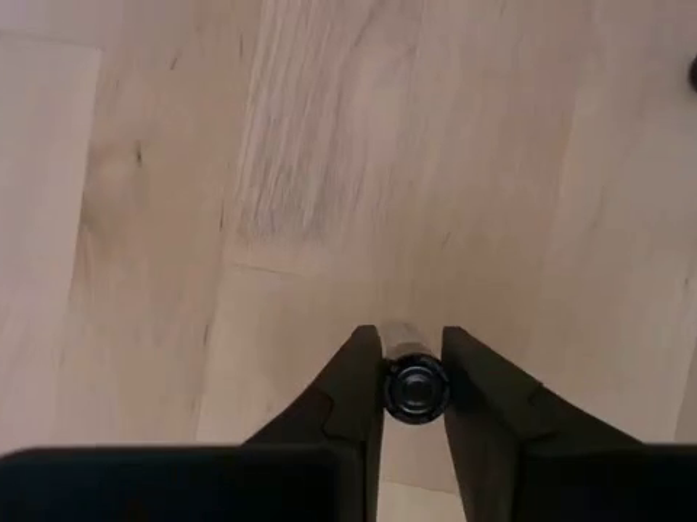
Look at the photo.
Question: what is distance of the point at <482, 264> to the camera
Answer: Approximately 5.3 inches.

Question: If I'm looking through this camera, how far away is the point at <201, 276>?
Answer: Approximately 5.7 inches.

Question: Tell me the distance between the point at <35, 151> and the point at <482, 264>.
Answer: Approximately 5.5 inches.

